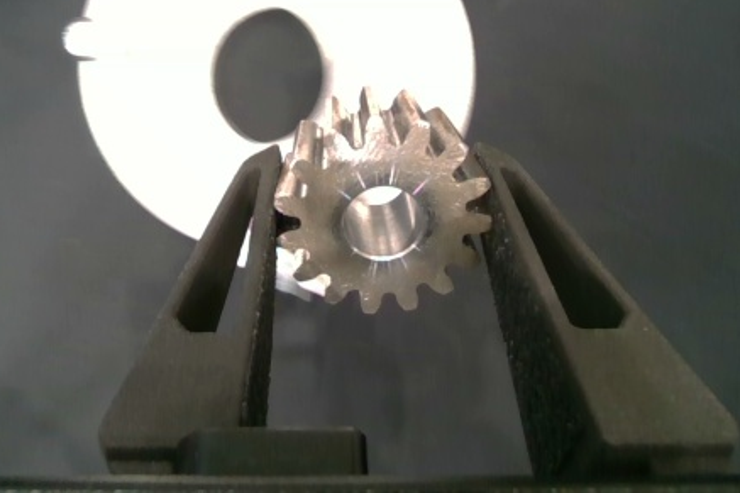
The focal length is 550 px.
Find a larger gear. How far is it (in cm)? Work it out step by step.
Position in the image: (375, 195)
Edge pixels: (285, 171), (479, 231)
Size in the image = √((479 - 285)² + (231 - 171)²) = 203 px
Actual size ≈ 3.8 cm
Distance from the camera = focal length · actual size / size in the image = 550 · 3.8 / 203 = 10.3 cm
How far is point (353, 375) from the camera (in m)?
0.226
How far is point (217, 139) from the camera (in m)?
0.207
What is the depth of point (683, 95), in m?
0.191
